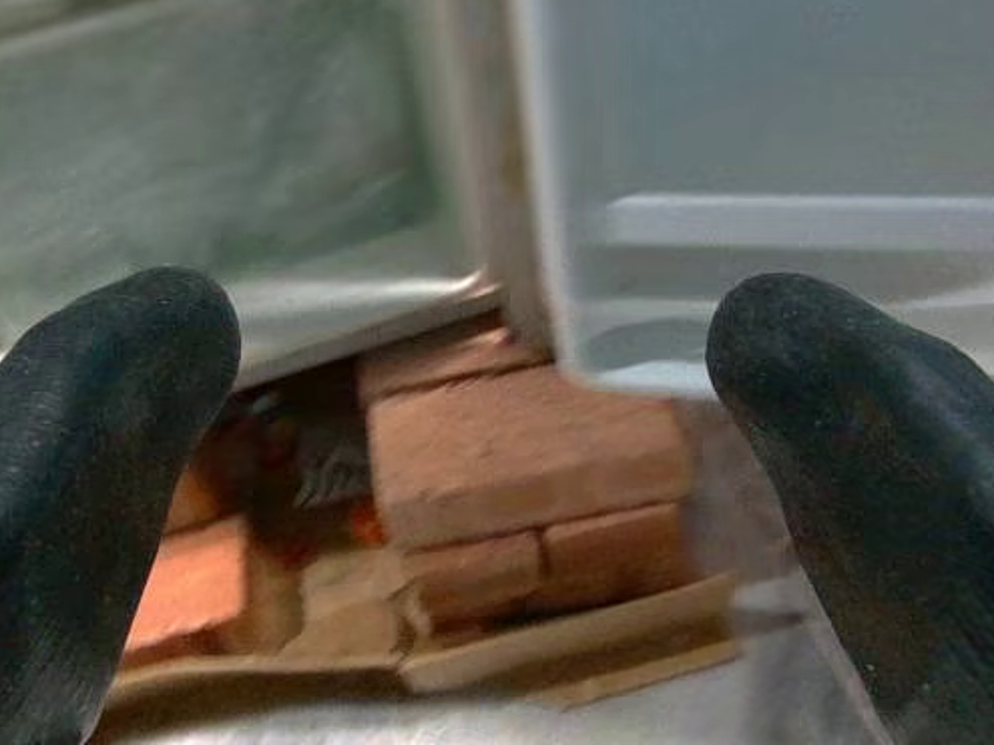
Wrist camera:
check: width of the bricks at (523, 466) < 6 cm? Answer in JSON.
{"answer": false}

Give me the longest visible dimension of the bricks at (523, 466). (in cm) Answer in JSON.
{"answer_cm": 20.4}

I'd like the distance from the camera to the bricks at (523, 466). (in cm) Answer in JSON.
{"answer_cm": 52.9}

